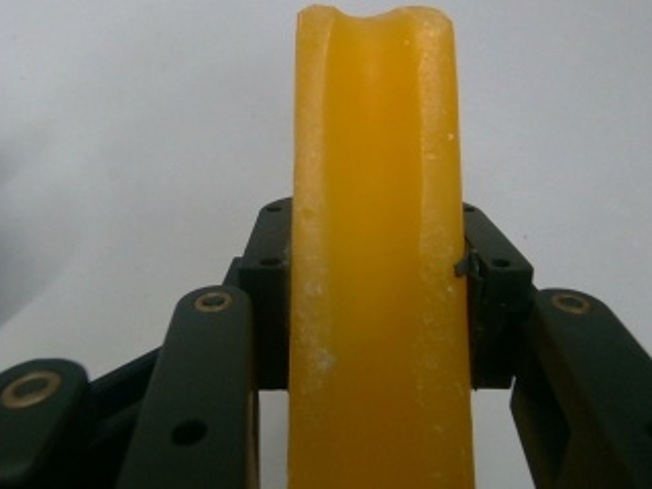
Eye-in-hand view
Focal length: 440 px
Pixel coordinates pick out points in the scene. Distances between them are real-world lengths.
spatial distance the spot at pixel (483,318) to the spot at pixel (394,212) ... 26 millimetres
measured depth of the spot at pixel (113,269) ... 189 millimetres
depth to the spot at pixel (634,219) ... 217 millimetres
